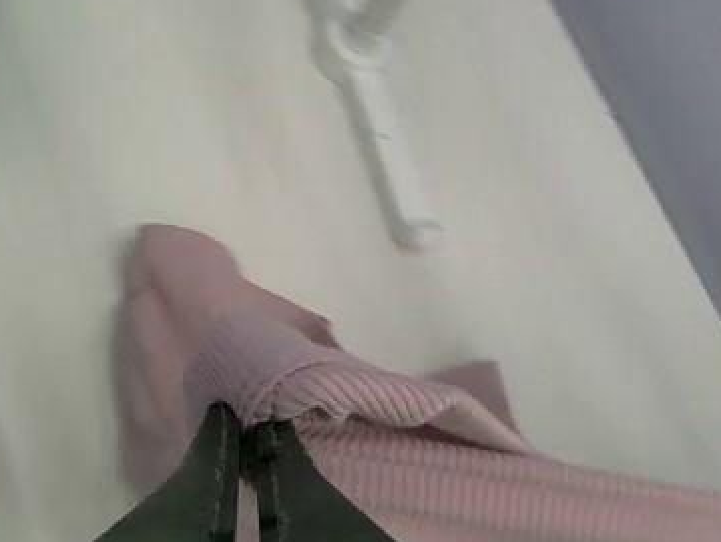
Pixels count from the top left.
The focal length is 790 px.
the surface at (121, 3) z distance from camera	59 cm
nearer item, the surface at (161, 253) vs the surface at (434, 296)	the surface at (161, 253)
depth separation the surface at (374, 7) to the surface at (693, 81)	22 cm
nearest to cam (the surface at (258, 284)|the surface at (302, 514))	the surface at (302, 514)
distance between the surface at (693, 81) and the surface at (374, 7)	39 cm
distance between the surface at (258, 284) and the surface at (302, 514)	45 cm
